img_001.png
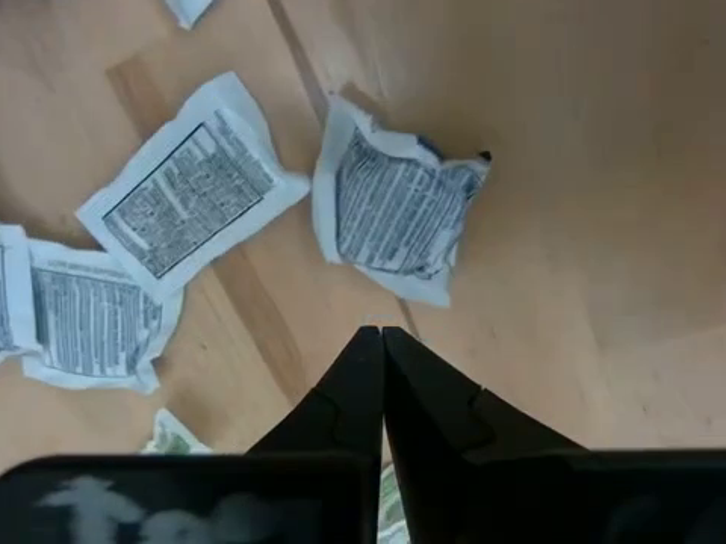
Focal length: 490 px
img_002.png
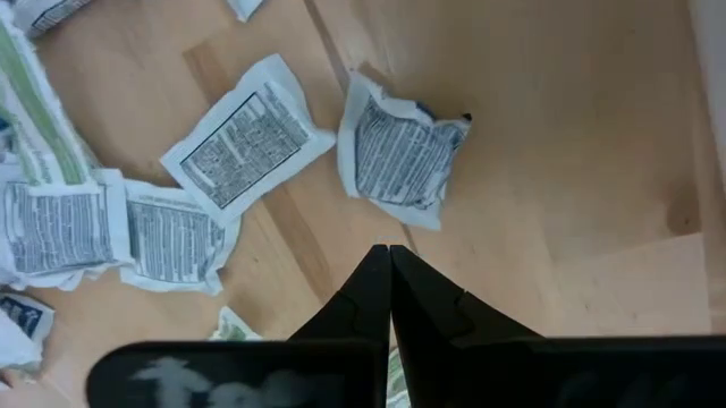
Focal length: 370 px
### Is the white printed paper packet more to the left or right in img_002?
left

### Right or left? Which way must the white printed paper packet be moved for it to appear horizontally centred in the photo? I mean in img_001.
right

